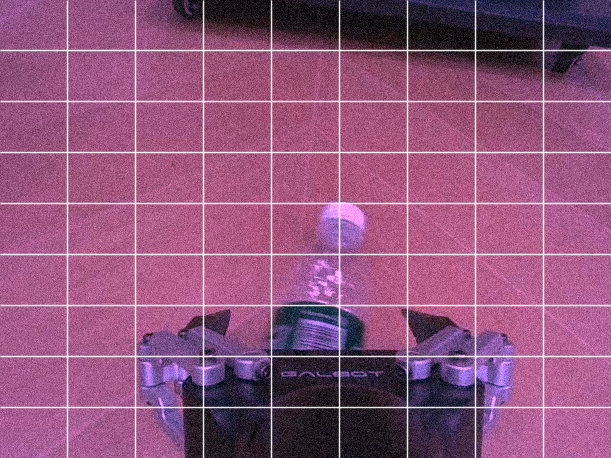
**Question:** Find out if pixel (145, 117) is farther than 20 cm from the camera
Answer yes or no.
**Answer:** Yes.

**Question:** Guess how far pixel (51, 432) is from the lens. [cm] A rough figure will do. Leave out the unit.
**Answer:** 20

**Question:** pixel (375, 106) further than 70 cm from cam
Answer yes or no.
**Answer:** No.

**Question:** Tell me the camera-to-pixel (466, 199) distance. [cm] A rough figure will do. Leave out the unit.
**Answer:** 36

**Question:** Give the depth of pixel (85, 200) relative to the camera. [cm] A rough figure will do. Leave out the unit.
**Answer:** 31

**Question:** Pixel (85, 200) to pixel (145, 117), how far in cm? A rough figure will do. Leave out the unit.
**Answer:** 12

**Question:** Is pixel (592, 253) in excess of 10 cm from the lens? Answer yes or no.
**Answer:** Yes.

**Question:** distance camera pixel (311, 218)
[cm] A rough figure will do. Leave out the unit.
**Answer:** 33

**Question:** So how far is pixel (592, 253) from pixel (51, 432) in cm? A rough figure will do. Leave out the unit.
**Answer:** 43

